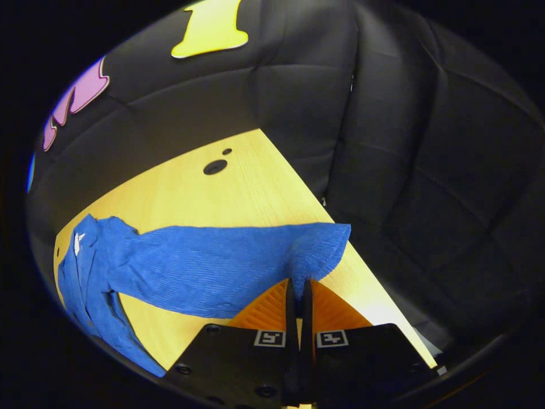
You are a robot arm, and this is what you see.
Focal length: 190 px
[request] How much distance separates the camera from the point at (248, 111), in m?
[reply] 0.43
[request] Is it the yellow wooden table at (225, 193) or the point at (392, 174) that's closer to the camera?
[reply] yellow wooden table at (225, 193)
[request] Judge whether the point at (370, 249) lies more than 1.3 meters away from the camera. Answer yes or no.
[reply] no
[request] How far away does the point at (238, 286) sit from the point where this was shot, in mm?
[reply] 180
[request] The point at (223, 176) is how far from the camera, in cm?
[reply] 35
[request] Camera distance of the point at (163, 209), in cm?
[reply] 30
